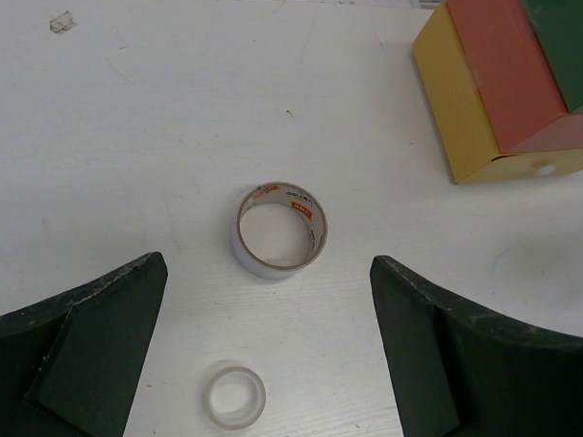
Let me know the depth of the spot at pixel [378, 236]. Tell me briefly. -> Along the camera's viewing axis, the spot at pixel [378, 236] is 40.5 centimetres out.
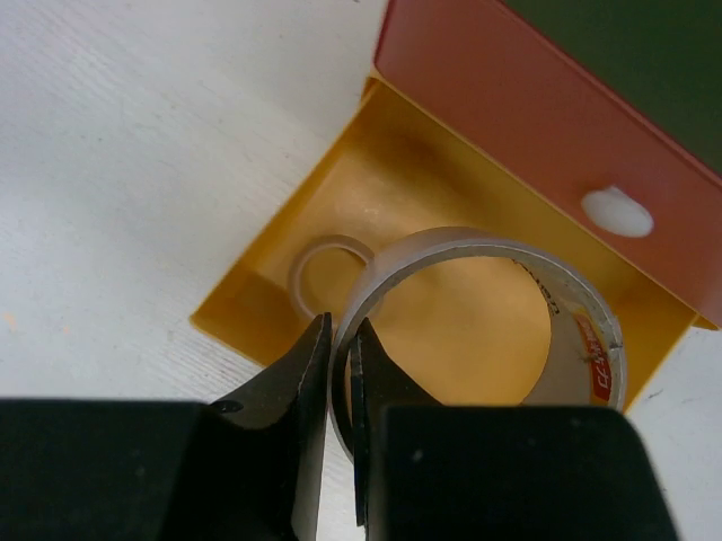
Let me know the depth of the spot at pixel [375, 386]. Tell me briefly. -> Along the camera's viewing axis, the spot at pixel [375, 386] is 8.7 centimetres out.
